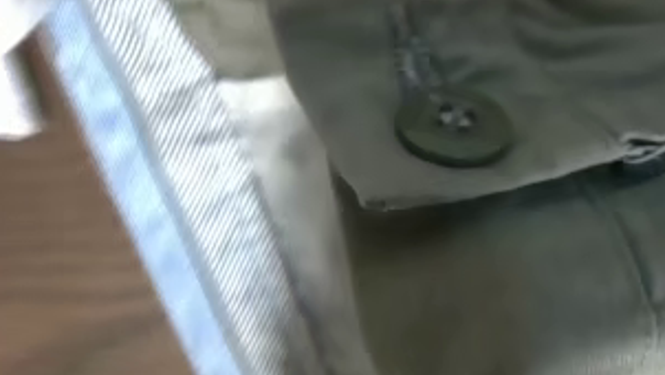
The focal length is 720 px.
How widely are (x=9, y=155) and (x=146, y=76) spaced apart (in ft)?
0.172

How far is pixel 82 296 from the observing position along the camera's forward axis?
0.236m

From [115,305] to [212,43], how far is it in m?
0.093

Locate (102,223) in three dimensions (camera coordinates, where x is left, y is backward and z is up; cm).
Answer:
(6.8, -22.6, -1.1)

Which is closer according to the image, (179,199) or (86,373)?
(179,199)

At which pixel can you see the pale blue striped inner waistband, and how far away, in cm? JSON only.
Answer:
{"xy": [142, 166], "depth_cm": 20.7}

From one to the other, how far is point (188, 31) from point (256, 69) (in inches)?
0.78

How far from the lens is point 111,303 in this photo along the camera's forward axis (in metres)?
0.237

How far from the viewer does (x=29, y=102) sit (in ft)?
0.683

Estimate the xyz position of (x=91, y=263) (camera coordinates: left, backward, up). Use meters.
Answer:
(0.073, -0.232, -0.023)

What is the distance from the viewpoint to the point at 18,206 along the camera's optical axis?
0.741 feet

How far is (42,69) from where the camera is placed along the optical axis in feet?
0.689

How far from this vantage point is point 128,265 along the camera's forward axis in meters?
0.231

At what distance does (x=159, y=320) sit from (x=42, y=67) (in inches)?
3.33

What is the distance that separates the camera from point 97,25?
0.194 metres

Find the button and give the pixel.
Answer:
[454,126]

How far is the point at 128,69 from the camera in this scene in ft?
0.649
